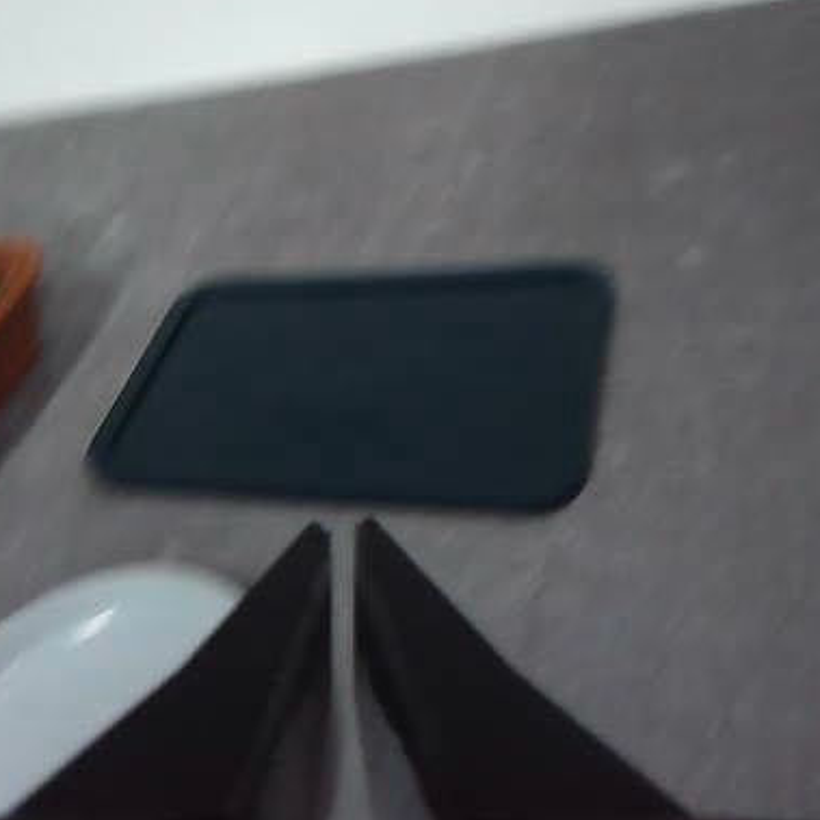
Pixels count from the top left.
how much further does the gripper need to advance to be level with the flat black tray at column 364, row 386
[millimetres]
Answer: 355 millimetres
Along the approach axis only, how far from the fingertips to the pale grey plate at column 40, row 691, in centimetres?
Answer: 23.8 centimetres
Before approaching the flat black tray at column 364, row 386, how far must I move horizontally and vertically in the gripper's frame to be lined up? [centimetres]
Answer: 1.4 centimetres right / 14.3 centimetres down
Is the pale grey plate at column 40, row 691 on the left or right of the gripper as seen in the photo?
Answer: left
